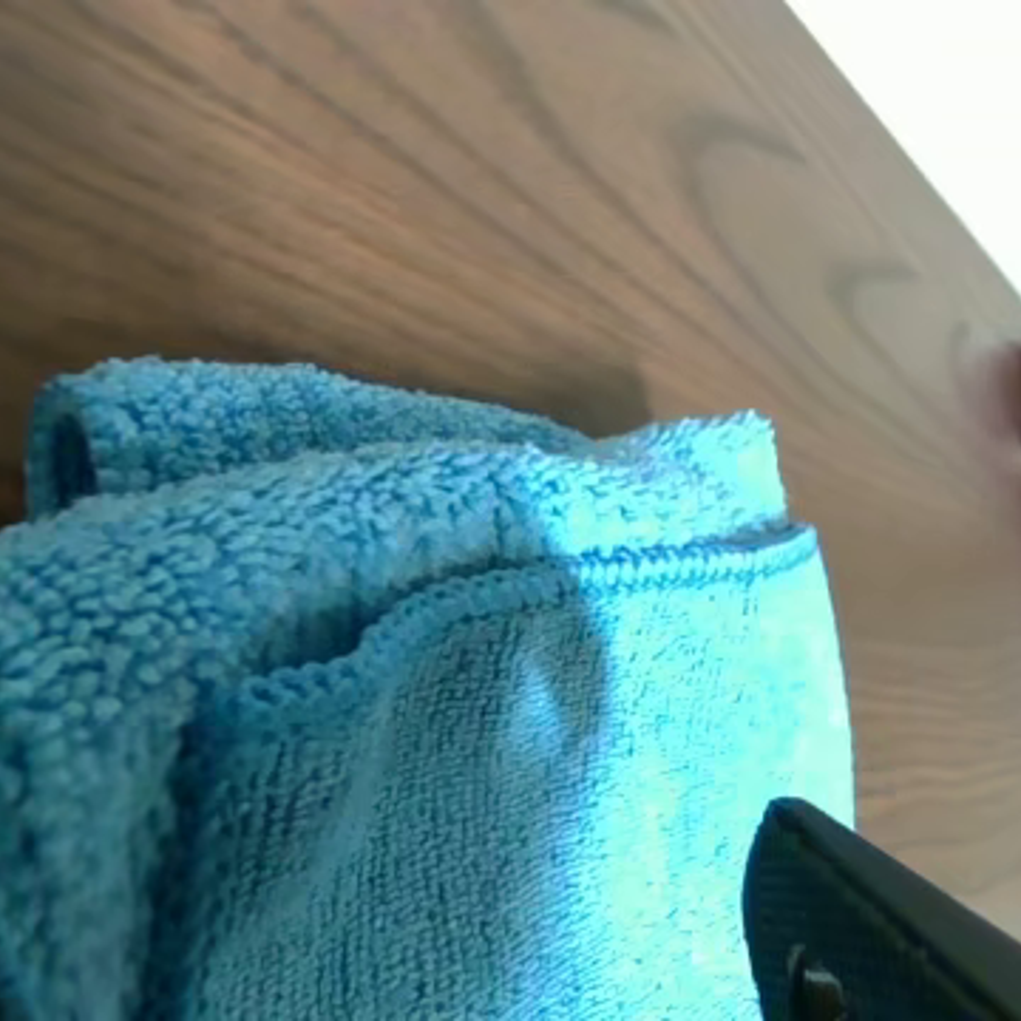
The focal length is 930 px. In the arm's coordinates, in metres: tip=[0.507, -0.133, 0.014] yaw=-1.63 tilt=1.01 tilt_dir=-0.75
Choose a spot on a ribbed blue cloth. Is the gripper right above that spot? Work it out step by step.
Ribbed blue cloth: pixel (319, 738)
Going straight down, the gripper lands at: (394, 837)
Gap right in the image ≈ -0.021 m
Gap up in the image ≈ 0.010 m
Image right, in the arm's axes = (cos(yaw), sin(yaw)) = (cos(-1.63), sin(-1.63)) = (-0.059, -0.998)
Image up, in the arm's axes = (-sin(yaw), cos(yaw)) = (0.998, -0.059)
Move = gap right · image right + gap up · image up = -0.021 · (-0.059, -0.998) + 0.010 · (0.998, -0.059) = (0.011, 0.020) m
Goal = tip + move = (0.507, -0.133) + (0.011, 0.020) = (0.518, -0.113) m
Distance to move = √(0.011² + 0.020²) = 0.023 m
Lined up (within 0.02 m)? 0.023 ≥ 0.02, so no
